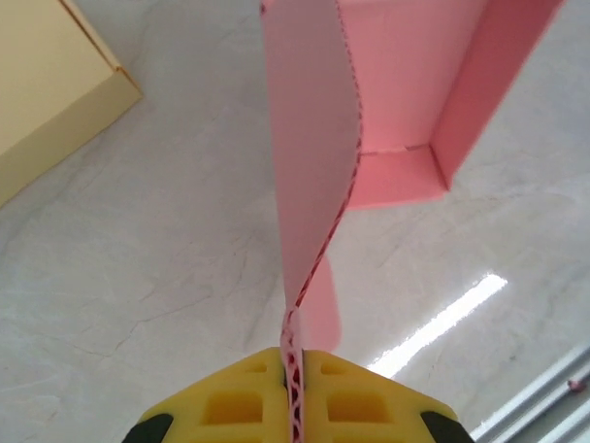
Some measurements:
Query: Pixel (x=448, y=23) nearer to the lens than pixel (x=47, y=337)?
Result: yes
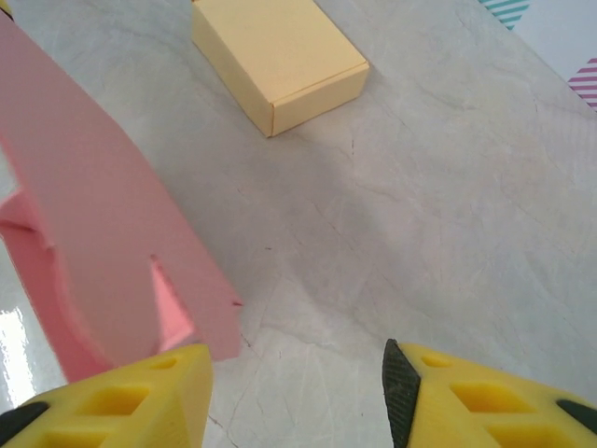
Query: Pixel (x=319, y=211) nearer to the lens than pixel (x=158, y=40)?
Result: yes
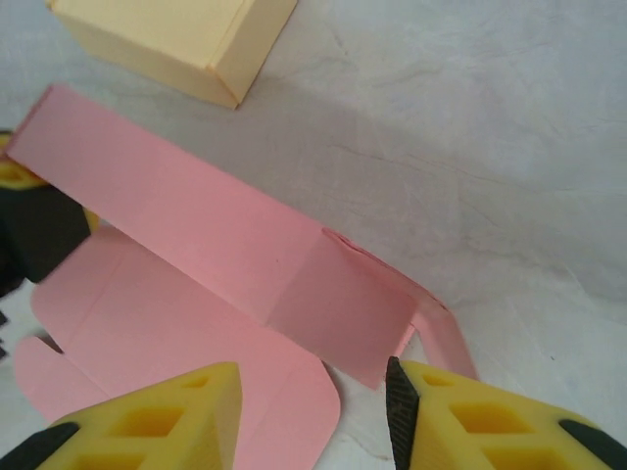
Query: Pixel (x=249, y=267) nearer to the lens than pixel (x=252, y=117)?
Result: yes
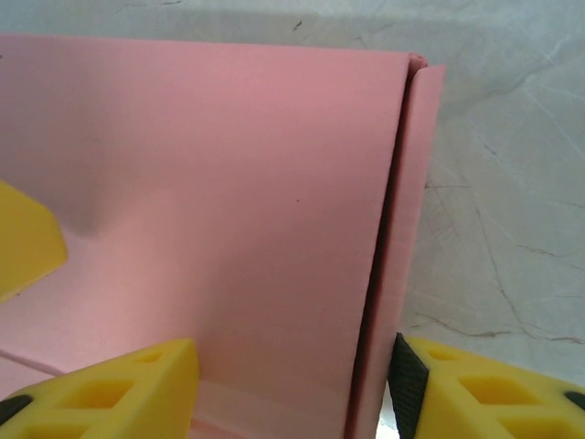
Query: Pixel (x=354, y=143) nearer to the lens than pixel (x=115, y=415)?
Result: no
